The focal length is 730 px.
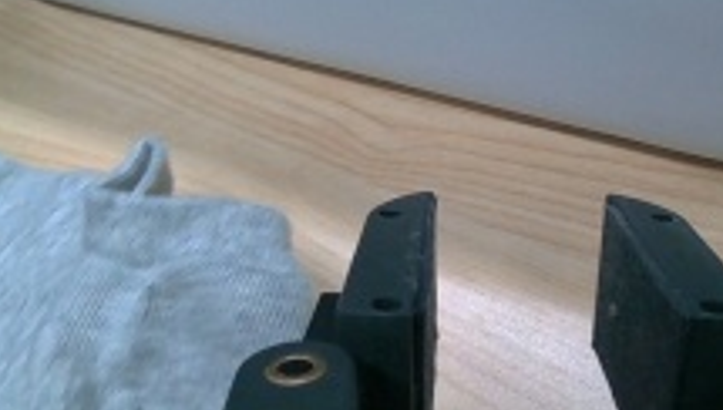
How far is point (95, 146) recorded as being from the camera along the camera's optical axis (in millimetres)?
218

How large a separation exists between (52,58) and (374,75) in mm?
118

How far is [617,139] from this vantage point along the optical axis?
0.168 m

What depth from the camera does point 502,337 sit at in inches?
5.64

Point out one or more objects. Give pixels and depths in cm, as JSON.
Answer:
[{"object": "sock", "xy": [1, 317], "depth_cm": 16.6}]

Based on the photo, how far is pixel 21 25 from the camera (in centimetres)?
27.4

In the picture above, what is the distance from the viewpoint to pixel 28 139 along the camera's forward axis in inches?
9.00

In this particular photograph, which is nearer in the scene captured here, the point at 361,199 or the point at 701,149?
the point at 701,149

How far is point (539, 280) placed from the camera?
14.9 cm

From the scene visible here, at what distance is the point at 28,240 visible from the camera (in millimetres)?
181

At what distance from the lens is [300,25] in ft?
0.652

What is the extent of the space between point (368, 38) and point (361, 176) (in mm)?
35

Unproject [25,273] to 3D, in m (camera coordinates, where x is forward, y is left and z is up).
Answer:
(0.172, 0.073, -0.015)

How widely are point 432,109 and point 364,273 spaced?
11.8 cm

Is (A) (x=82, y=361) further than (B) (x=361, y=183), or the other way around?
(B) (x=361, y=183)

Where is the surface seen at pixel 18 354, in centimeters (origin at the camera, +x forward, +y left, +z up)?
(15.8, 6.9, -3.1)

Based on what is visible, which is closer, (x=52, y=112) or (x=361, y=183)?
(x=361, y=183)
